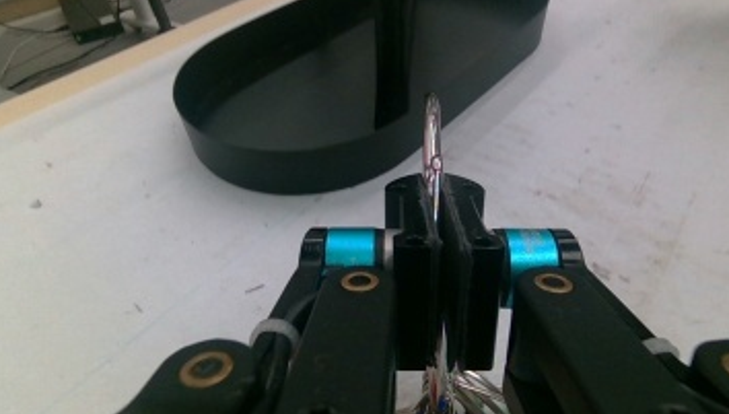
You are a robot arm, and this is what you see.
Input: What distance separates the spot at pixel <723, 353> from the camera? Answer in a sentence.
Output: Judging by eye, the spot at pixel <723, 353> is 5.6 cm from the camera.
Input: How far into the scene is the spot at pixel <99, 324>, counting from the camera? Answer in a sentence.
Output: The camera sees the spot at pixel <99, 324> at a depth of 19.2 cm.
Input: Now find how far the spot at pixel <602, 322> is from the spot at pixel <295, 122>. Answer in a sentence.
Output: The straight-line distance between the spot at pixel <295, 122> and the spot at pixel <602, 322> is 24.3 cm.
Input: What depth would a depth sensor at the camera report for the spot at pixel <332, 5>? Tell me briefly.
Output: The depth of the spot at pixel <332, 5> is 35.4 cm.
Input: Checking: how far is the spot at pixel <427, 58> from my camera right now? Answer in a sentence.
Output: Along the camera's viewing axis, the spot at pixel <427, 58> is 32.5 cm out.
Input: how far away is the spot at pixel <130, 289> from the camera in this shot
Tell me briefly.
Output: The spot at pixel <130, 289> sits 20.3 cm from the camera.
